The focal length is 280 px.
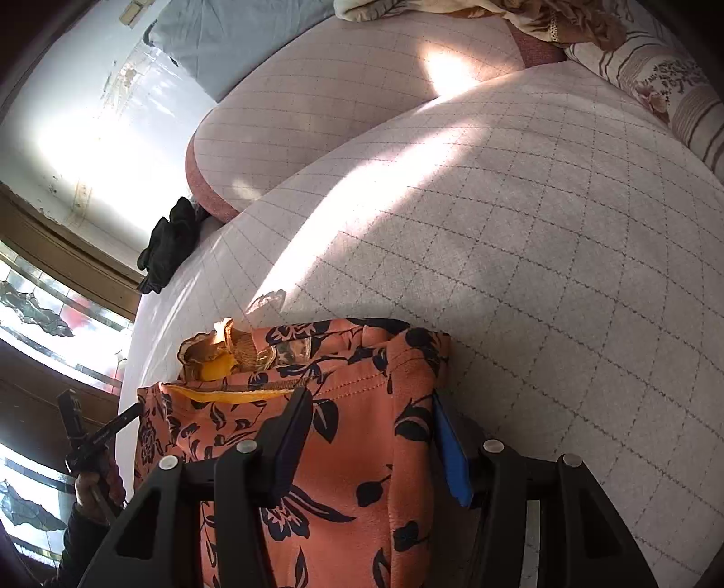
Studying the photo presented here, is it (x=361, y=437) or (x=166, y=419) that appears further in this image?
(x=166, y=419)

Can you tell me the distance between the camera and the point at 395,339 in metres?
0.15

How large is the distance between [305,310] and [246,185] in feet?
1.26

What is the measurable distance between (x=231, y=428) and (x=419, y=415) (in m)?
0.15

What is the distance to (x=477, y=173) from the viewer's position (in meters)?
0.20

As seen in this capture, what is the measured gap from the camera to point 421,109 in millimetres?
312

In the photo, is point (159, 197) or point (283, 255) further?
point (159, 197)

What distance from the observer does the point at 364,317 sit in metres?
0.21

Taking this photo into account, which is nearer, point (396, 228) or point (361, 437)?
point (361, 437)

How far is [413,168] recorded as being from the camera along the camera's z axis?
251 millimetres

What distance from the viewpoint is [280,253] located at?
315 mm

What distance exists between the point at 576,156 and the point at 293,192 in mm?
368

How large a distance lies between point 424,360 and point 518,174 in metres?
0.17

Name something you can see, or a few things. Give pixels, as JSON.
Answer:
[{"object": "window", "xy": [41, 317]}]

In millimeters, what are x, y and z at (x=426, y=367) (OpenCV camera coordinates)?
(29, 24, 131)

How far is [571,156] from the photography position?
0.15m

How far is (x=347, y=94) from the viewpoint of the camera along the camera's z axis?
0.33 m

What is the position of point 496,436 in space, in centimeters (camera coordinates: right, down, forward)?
(7.0, 6.4, 12.8)
